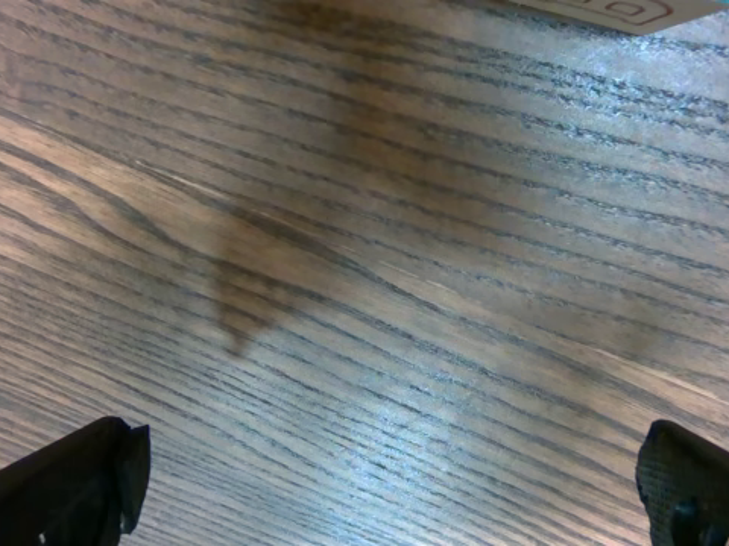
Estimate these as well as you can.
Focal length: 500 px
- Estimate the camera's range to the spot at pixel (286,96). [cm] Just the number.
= 10.1
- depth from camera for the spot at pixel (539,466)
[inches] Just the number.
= 4.8
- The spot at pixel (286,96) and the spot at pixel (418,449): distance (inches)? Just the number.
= 3.5
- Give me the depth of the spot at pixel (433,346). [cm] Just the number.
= 11.5
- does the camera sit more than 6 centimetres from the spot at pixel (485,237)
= Yep.
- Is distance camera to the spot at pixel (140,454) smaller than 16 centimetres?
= Yep.
